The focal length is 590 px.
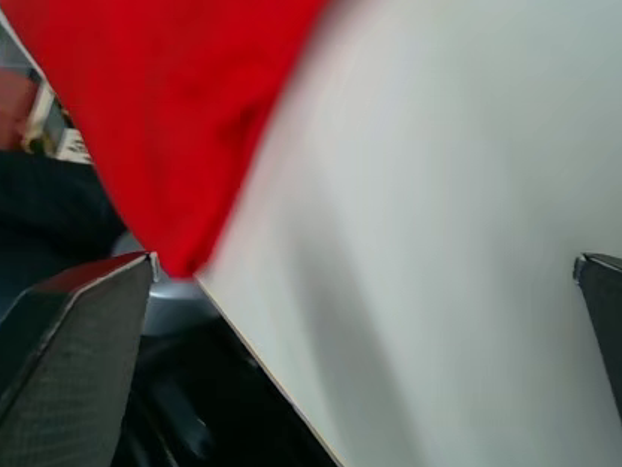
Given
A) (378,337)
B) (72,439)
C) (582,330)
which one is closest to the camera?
(72,439)

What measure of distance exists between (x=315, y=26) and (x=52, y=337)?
10.6 centimetres

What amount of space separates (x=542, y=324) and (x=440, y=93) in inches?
2.02

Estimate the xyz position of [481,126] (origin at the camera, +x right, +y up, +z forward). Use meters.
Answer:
(0.034, 0.022, 0.115)

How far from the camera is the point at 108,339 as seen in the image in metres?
0.083

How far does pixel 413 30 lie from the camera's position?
12.6 cm

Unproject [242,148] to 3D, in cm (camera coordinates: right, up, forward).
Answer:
(-1.8, 2.3, 15.9)

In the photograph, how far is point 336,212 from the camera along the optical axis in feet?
0.485

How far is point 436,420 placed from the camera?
0.413 feet

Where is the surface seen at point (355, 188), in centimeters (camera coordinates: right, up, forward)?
(1.1, 1.1, 14.2)

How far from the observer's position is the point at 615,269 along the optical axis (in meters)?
0.087

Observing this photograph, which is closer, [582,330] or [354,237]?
[582,330]

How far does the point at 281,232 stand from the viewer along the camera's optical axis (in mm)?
164

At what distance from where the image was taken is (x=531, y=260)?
0.107 m

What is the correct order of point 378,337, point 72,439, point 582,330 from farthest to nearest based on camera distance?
point 378,337, point 582,330, point 72,439

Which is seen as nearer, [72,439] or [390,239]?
[72,439]

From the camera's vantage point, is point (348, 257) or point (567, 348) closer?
point (567, 348)

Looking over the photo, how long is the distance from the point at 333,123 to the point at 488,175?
0.046 meters

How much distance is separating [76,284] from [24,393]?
0.067ft

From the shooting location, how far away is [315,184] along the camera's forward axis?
153mm

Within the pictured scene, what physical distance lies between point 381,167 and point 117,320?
0.072 m

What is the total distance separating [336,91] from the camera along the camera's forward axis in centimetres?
14.5
